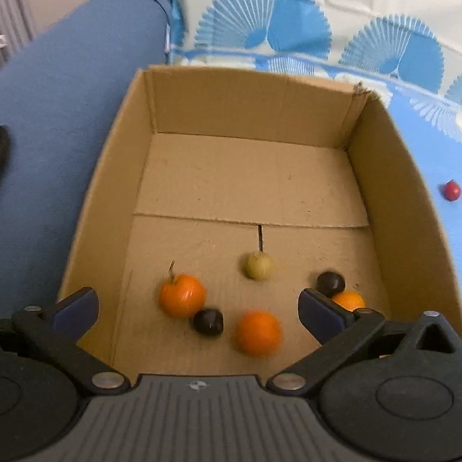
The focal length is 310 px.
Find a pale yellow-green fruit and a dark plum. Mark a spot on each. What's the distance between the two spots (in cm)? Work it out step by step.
Pale yellow-green fruit: pixel (256, 265), depth ≈ 27.6 cm
Dark plum: pixel (208, 321), depth ≈ 23.8 cm
Gap across the image ≈ 5.9 cm
Depth gap = 27.6 - 23.8 = 3.8 cm
Distance = √(gap across the image² + depth gap²) = √(5.9² + 3.8²) = 7.0 cm
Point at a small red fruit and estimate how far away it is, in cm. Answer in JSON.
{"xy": [451, 190], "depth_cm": 35.8}
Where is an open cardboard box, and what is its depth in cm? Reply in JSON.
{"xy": [110, 205], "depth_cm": 24.9}
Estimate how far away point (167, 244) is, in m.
0.303
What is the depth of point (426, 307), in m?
0.200
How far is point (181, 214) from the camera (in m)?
0.322
